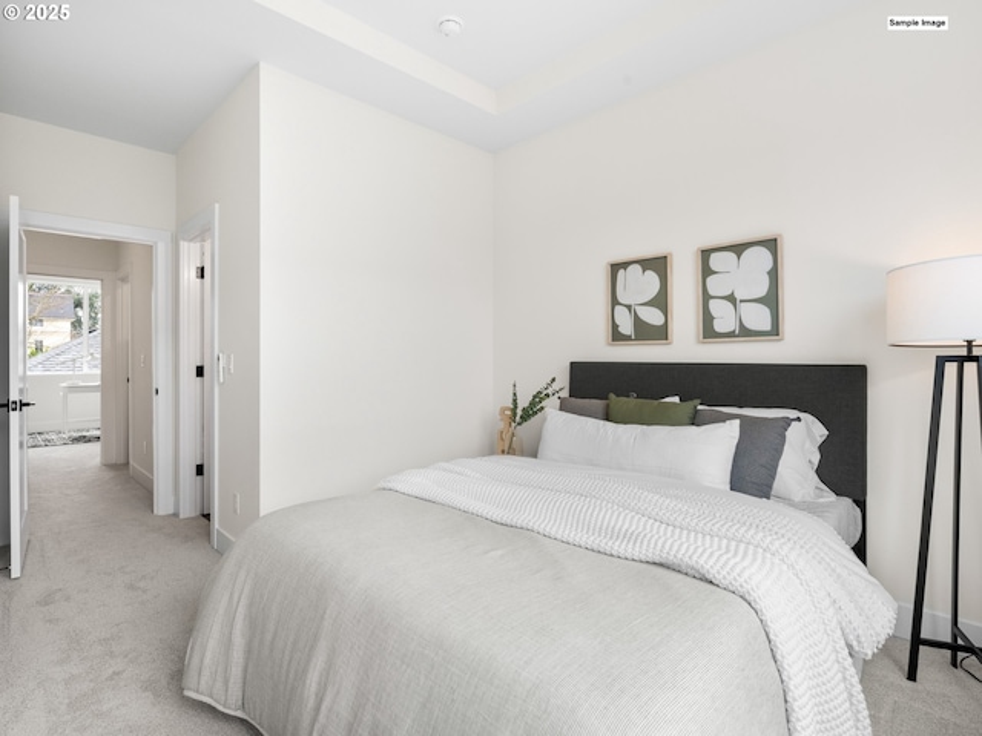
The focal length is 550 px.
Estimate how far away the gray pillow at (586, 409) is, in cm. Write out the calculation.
Endpoints: (558, 406), (607, 410)
Real size: about 26.9 cm
Size in the image = sqrt((607 - 558)^2 + (410 - 406)^2) = 49 px
Depth = focal length * real size / size in the image = 550 * 26.9 / 49 = 301.9 cm
